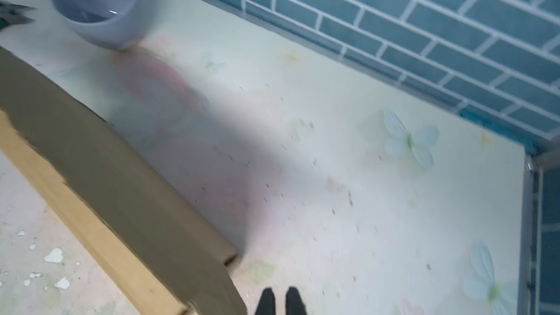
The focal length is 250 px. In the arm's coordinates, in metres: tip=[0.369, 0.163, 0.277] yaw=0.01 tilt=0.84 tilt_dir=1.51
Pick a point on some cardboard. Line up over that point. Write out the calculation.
Cardboard: pixel (152, 243)
Spot straight below the gripper: (259, 272)
Offset right in the picture ≈ -0.077 m
Offset up in the picture ≈ 0.024 m
Picture right, in the arm's axes = (cos(yaw), sin(yaw)) = (cos(0.01), sin(0.01)) = (1.000, 0.010)
Picture up, in the arm's axes = (-sin(yaw), cos(yaw)) = (-0.010, 1.000)
Move = offset right · picture right + offset up · picture up = -0.077 · (1.000, 0.010) + 0.024 · (-0.010, 1.000) = (-0.077, 0.023) m
Goal = tip + move = (0.369, 0.163) + (-0.077, 0.023) = (0.292, 0.186) m
Distance to move = √((-0.077)² + 0.023²) = 0.080 m
Lined up already (within 0.02 m)? 0.080 ≥ 0.02, so no
